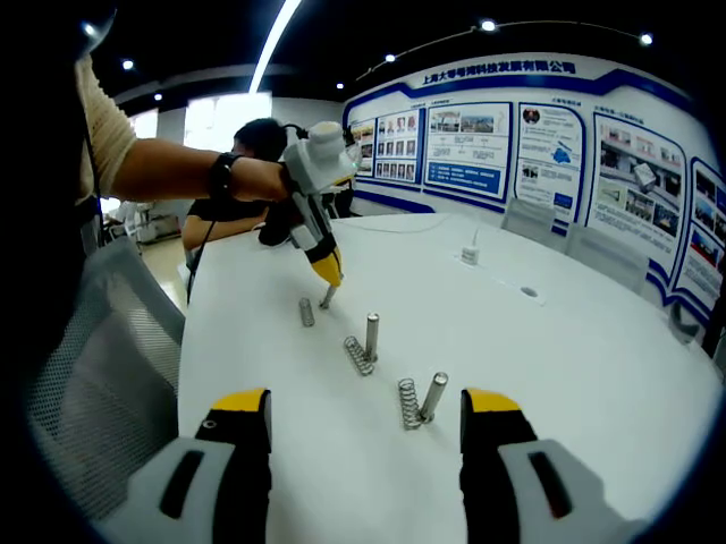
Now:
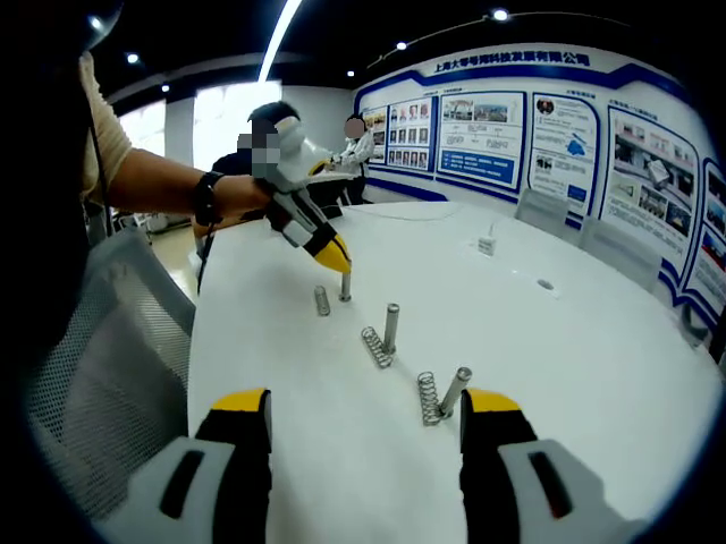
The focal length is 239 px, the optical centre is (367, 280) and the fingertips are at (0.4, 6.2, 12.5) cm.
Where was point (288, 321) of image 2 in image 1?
[274, 331]
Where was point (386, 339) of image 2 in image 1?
[367, 348]
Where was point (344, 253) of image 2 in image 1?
[338, 265]
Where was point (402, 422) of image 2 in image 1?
[384, 426]
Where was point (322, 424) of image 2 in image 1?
[308, 428]
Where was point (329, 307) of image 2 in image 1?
[313, 318]
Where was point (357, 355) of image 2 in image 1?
[341, 363]
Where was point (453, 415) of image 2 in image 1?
[434, 419]
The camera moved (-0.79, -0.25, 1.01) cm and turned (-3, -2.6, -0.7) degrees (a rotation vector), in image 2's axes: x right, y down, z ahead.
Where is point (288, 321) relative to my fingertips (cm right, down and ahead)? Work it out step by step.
Match in image 1: (274, 331)
Lens distortion: small
Without the rotation = (274, 331) rotated by (3, 2.6, 0.7) degrees = (287, 316)
Shift in y = 316 - 321 = -5 px, too small to triangulate
Depth by eye ≈ 28.1 cm
Right of the camera ≈ -9.7 cm
Down from the camera ≈ 5.0 cm
Offset = (right, down, depth) - fingertips = (-9.7, 5.0, 28.1) - (0.4, 6.2, 12.5) = (-10.1, -1.2, 15.6) cm
Between the fingers? no
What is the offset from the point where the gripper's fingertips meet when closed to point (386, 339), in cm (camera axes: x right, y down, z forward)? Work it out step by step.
Match in image 1: (367, 348)
Lens distortion: small
Without the rotation = (367, 348) rotated by (3, 2.6, 0.7) degrees = (377, 335)
Shift in x = 377 - 386 = -9 px, too small to triangulate
Depth by eye ≈ 23.7 cm
Right of the camera ≈ 1.9 cm
Down from the camera ≈ 6.0 cm
Offset = (right, down, depth) - fingertips = (1.9, 6.0, 23.7) - (0.4, 6.2, 12.5) = (1.5, -0.2, 11.2) cm
Between the fingers? no
